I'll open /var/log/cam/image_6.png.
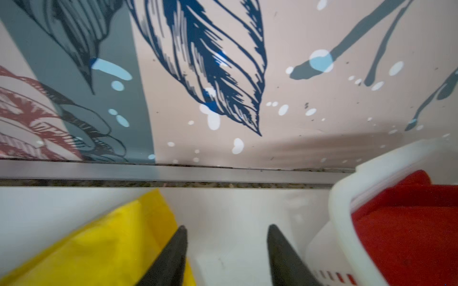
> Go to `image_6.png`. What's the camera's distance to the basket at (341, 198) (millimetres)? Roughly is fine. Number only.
115
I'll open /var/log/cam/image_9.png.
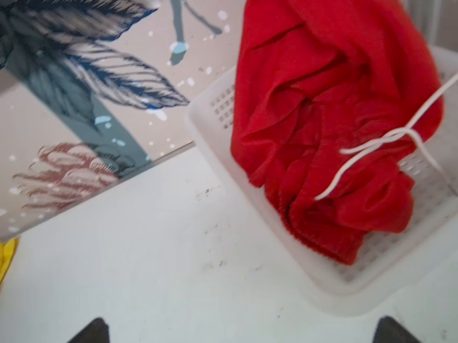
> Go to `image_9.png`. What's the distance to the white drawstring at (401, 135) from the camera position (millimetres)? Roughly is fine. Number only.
279
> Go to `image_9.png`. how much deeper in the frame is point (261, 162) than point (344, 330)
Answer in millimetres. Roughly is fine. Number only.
96
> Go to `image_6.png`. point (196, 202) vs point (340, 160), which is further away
point (340, 160)
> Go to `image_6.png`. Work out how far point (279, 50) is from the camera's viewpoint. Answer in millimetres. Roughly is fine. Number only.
146
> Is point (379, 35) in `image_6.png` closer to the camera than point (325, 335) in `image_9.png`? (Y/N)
Y
